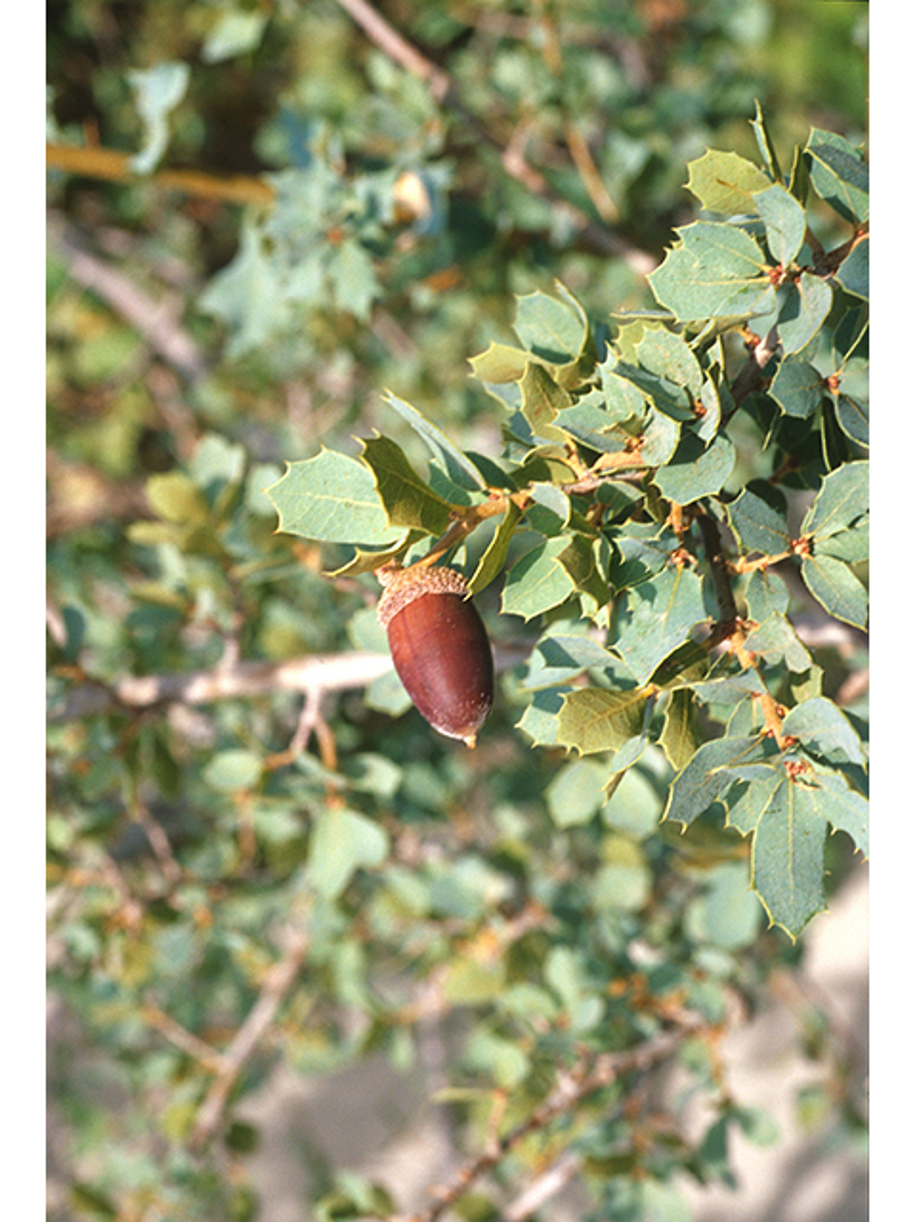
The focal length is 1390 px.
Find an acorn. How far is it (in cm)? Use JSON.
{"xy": [438, 648], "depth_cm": 18.7}
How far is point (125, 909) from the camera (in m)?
0.349
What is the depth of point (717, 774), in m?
0.187
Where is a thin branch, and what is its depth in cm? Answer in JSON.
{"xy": [226, 684], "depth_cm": 28.6}
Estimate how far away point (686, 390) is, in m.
0.186
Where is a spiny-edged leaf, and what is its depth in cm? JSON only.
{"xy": [791, 856], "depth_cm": 18.5}
